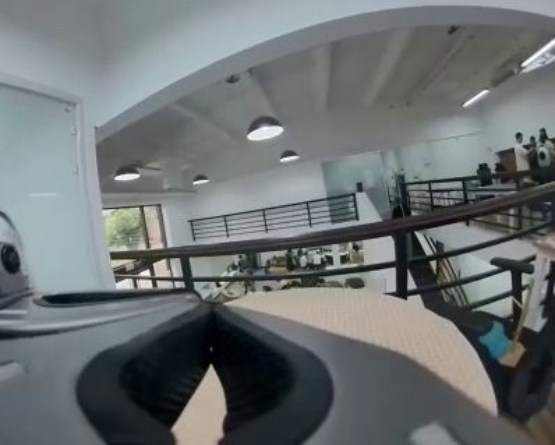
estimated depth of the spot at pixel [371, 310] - 82.5 centimeters
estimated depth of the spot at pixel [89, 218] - 132.3 centimeters
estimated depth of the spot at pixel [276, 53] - 126.4 centimeters
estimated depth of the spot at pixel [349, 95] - 576.0 centimeters
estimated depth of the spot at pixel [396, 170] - 769.3 centimeters
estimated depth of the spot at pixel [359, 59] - 403.8 centimeters
